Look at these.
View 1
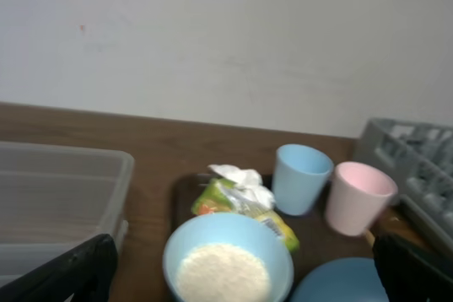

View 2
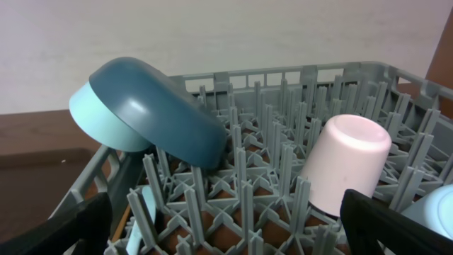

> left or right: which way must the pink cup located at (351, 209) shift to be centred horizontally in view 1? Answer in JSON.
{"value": "left"}
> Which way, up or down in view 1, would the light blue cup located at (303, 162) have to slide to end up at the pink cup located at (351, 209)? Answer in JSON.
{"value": "down"}
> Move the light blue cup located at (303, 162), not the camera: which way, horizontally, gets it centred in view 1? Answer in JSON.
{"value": "left"}
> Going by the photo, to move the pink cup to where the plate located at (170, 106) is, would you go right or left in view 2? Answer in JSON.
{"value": "left"}
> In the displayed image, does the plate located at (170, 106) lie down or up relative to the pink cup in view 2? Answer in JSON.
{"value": "up"}
